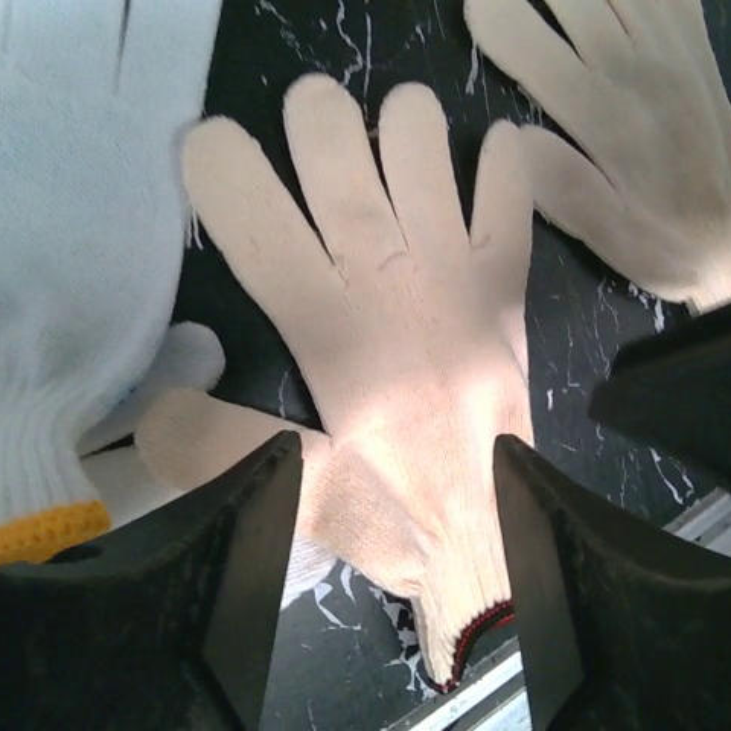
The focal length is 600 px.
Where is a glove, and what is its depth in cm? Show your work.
Location: (399, 319)
Edges: (325, 76), (502, 621)
Apparent span = √((502 - 325)² + (621 - 76)²) = 573 px
Real span ≈ 21.1 cm
Depth = focal length · real span / apparent span = 600 · 21.1 / 573 = 22.1 cm
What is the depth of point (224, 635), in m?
0.083
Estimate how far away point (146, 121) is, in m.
0.173
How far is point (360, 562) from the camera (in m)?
0.201
